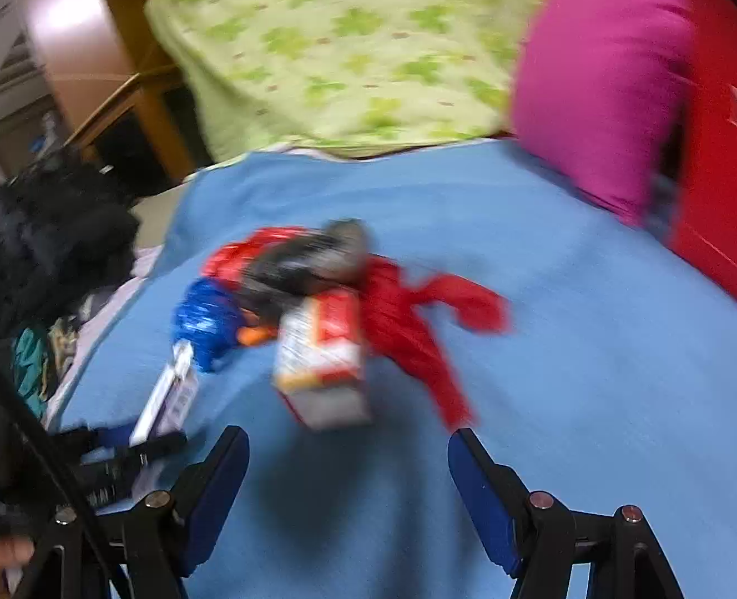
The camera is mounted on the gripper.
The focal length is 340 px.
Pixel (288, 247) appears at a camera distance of 24.5 centimetres.
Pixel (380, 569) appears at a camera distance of 13.4 centimetres.
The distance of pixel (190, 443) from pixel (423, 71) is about 86.0 centimetres.
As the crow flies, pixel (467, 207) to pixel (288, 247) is 22.8 centimetres.
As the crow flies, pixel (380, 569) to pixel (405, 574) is 1.4 centimetres.
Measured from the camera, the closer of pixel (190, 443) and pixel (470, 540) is pixel (470, 540).
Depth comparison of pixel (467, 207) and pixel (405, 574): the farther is pixel (467, 207).
